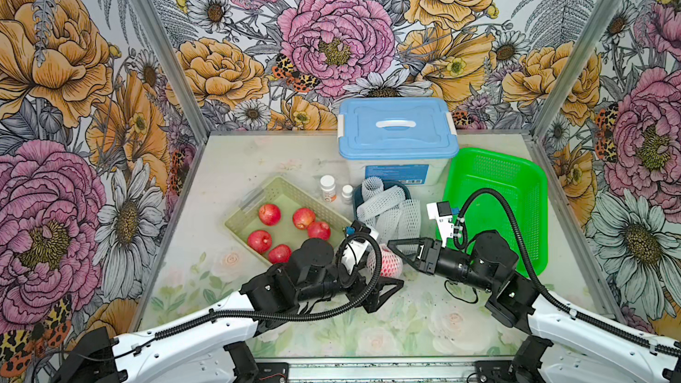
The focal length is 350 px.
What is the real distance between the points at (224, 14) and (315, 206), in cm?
57.7
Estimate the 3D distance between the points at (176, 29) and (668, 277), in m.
1.352
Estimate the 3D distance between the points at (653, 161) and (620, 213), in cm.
16.7
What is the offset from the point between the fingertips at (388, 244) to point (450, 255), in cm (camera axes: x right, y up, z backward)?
11.0, -0.9, 5.5
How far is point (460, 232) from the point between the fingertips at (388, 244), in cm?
14.4
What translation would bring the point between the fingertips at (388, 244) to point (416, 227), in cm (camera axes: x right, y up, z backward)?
8.6, 0.2, -17.7
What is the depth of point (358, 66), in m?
1.084
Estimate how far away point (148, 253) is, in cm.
95.6
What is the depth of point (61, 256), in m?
0.672
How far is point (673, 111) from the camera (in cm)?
74.5
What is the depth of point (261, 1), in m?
0.929
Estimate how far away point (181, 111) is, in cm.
114.4
